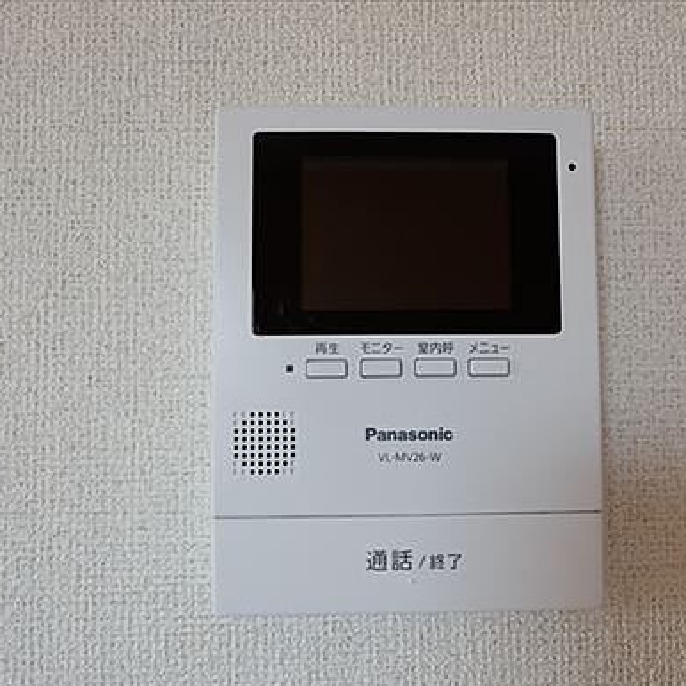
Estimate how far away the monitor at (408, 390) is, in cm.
26.9
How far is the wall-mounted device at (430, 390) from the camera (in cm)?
26.9
